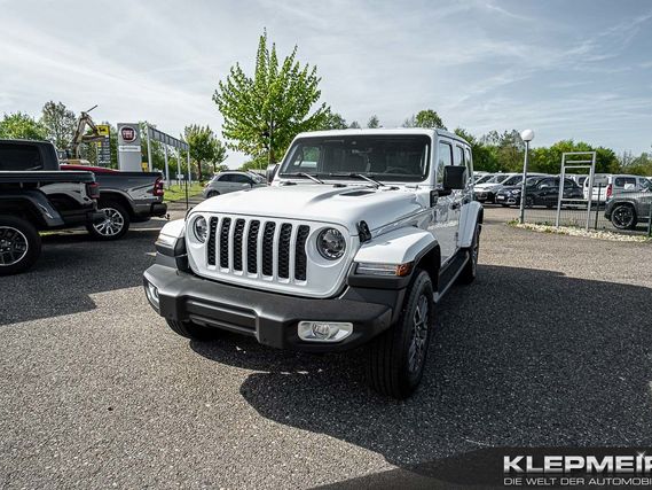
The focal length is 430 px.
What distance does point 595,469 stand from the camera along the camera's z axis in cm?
233

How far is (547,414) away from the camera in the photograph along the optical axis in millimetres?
2792

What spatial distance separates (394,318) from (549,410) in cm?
131

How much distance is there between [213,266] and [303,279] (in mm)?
694

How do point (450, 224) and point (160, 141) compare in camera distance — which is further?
point (160, 141)

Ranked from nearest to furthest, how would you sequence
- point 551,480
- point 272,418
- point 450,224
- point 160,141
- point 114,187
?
1. point 551,480
2. point 272,418
3. point 450,224
4. point 114,187
5. point 160,141

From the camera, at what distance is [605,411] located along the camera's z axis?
2.85 meters

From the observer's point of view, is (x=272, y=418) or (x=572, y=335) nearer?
(x=272, y=418)

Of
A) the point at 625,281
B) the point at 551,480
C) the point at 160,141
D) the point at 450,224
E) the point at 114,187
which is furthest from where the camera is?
the point at 160,141

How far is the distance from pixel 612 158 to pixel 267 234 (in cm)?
8101

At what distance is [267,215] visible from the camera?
2.70 meters

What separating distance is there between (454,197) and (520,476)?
2972mm

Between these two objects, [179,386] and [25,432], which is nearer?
[25,432]

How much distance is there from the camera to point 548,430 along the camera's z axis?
2.62 meters

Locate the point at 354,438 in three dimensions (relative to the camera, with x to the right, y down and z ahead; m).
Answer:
(0.16, 1.12, 2.50)

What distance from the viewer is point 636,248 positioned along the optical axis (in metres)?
9.51

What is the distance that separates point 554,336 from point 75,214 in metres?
6.80

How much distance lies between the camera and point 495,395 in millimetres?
3012

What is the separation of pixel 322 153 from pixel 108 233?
6.63 m

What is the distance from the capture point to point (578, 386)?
3.19 meters

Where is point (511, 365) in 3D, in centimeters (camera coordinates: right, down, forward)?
(148, 96, 349)

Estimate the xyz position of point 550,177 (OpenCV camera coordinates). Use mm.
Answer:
(10499, -3170, 20477)

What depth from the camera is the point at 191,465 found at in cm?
222
